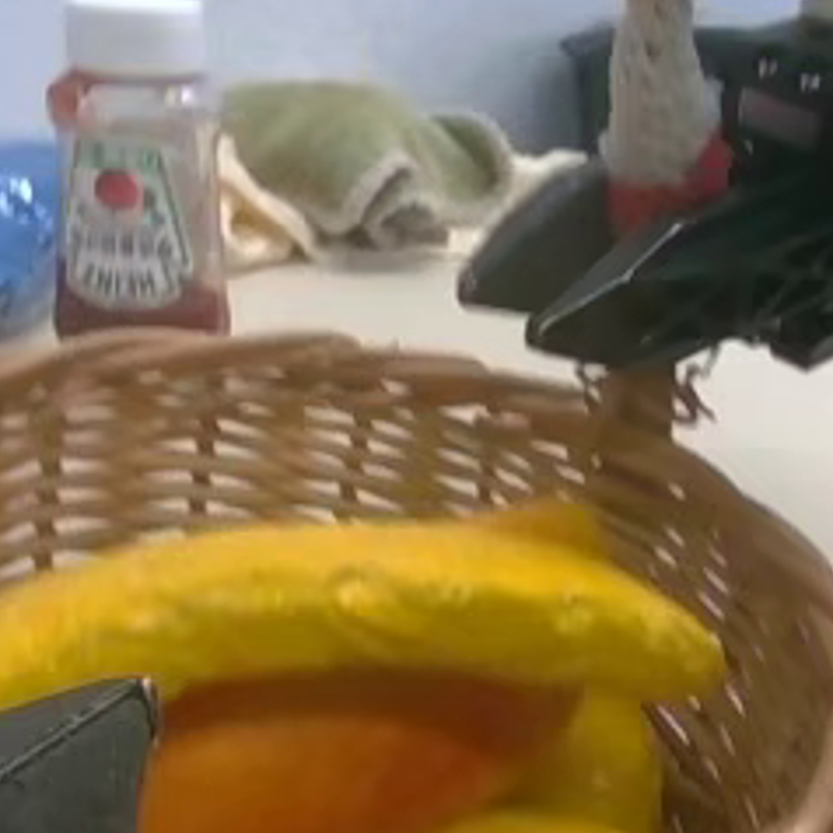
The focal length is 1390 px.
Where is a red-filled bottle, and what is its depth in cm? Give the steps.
Pixel: (134, 106)
Endpoints: (66, 163), (216, 158)
Size in the image = √((216 - 66)² + (163 - 158)²) = 150 px
Physical size ≈ 5.6 cm
Distance from the camera = focal length × physical size / size in the image = 1390 × 5.6 / 150 = 51.9 cm
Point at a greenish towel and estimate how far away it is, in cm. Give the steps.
Pixel: (383, 176)
Endpoints: (243, 166), (512, 166)
Size in the image = 512 - 243 = 269 px
Physical size ≈ 14.7 cm
Distance from the camera = focal length × physical size / size in the image = 1390 × 14.7 / 269 = 76.0 cm
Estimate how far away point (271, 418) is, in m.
0.309
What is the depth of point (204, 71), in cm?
51.3
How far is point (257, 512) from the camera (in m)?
0.317
